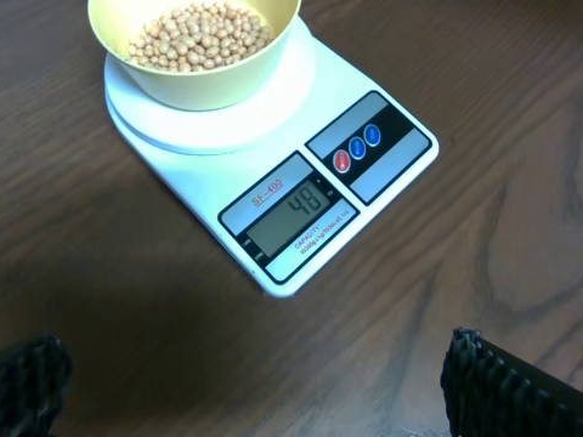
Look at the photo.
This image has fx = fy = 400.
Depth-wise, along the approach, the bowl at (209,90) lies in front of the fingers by 151 millimeters.
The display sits 235 millimeters from the camera.
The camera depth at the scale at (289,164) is 244 millimeters.
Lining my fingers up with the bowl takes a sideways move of 26 millimeters left.
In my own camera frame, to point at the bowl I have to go up.
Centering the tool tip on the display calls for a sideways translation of 27 millimeters right.
